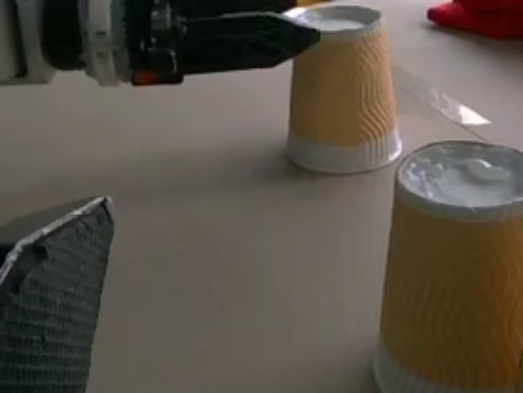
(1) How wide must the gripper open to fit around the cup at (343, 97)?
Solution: About 5.8 centimeters.
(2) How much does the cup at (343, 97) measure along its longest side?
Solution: That's around 9.6 centimeters.
